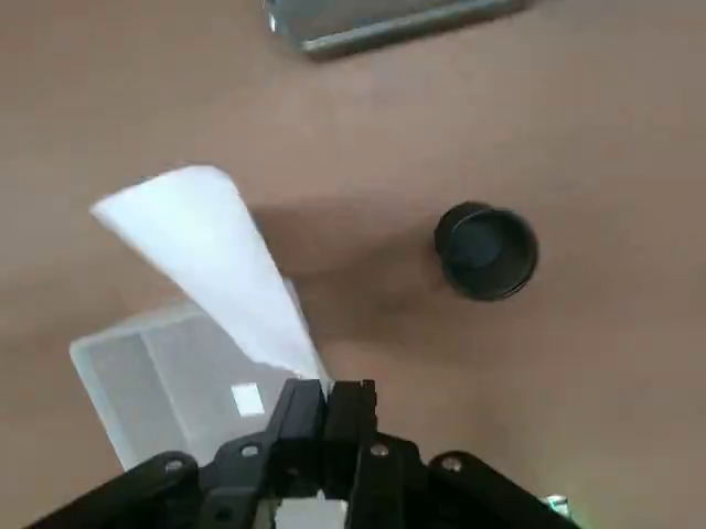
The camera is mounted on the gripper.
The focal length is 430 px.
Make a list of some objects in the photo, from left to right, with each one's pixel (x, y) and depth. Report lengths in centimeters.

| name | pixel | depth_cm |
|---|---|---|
| clear plastic container | [170, 378] | 57.0 |
| black cup | [488, 252] | 48.5 |

